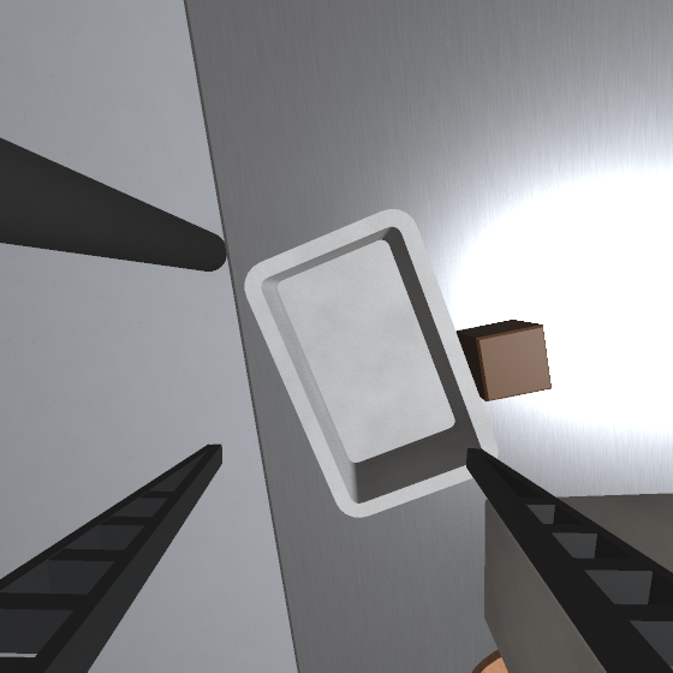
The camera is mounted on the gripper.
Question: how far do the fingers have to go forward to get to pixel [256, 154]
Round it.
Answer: It's 7 centimeters.

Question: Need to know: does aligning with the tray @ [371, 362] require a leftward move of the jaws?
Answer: nope

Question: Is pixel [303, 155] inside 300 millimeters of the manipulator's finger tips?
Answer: yep

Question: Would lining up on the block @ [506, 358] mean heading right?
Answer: yep

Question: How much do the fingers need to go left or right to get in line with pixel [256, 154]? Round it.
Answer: That's 4 centimeters left.

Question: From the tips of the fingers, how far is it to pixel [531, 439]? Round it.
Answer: About 12 centimeters.

